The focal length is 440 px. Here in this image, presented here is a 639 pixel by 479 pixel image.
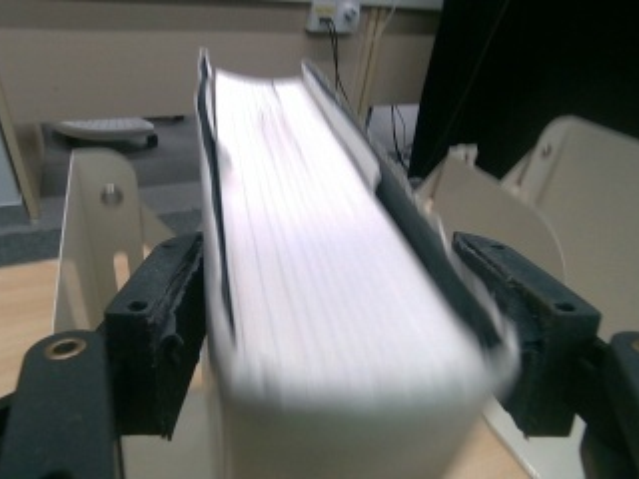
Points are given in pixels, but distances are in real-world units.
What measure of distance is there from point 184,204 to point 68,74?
0.54 m

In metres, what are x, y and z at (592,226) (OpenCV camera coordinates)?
(0.178, -0.008, 0.299)

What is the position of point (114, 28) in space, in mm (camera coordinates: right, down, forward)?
(-575, -592, 1166)

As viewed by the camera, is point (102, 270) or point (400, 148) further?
point (400, 148)

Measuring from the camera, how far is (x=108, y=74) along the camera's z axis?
48.25 inches

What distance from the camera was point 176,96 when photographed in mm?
1350

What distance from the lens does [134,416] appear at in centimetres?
6.9

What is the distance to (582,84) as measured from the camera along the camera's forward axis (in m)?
1.19

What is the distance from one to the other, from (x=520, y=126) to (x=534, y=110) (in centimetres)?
6.7

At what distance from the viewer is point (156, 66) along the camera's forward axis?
127.2cm

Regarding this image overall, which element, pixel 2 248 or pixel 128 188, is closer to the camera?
pixel 128 188

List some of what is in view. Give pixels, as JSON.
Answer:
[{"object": "book", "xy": [328, 260]}]

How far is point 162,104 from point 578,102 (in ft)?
3.93

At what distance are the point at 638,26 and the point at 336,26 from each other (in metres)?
0.80

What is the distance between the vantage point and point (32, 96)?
1169 millimetres

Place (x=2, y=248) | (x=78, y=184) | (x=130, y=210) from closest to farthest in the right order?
(x=78, y=184) → (x=130, y=210) → (x=2, y=248)

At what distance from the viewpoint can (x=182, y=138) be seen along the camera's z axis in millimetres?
1937

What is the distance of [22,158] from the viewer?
1251mm
